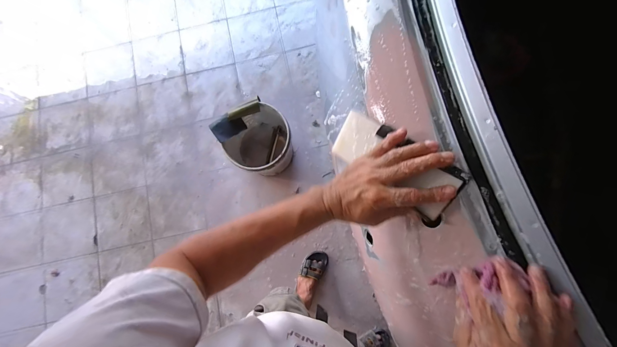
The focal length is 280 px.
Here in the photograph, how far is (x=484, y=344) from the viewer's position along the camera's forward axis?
0.30m

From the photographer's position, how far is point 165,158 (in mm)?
1522

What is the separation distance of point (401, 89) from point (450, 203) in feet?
0.58

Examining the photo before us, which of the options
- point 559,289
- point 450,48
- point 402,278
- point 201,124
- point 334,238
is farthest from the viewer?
point 201,124

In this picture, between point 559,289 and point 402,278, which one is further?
point 402,278

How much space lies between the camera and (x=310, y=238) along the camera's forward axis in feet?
4.55

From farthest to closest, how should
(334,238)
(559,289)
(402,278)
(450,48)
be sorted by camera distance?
1. (334,238)
2. (402,278)
3. (450,48)
4. (559,289)

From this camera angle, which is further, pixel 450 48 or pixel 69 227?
pixel 69 227

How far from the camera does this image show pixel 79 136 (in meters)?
1.57

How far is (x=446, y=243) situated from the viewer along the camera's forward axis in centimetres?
37.3

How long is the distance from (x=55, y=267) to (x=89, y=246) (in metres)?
0.18

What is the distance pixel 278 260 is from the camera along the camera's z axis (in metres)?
1.41

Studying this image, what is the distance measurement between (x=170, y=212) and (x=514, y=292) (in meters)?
1.51

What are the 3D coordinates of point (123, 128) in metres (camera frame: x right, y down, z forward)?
(-1.050, -0.256, 1.570)

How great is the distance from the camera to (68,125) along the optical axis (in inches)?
62.51

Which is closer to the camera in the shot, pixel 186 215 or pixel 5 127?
pixel 186 215

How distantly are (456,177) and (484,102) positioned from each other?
0.10m

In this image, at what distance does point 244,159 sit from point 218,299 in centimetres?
69.1

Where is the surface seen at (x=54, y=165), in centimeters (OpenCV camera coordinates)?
(-140.1, -4.6, 152.7)

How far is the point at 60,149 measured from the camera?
1.55 meters

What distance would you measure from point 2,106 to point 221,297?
1763mm

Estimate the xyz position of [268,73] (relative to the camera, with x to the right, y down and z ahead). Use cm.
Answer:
(-23.0, -57.8, 160.0)

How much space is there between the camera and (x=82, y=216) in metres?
1.46
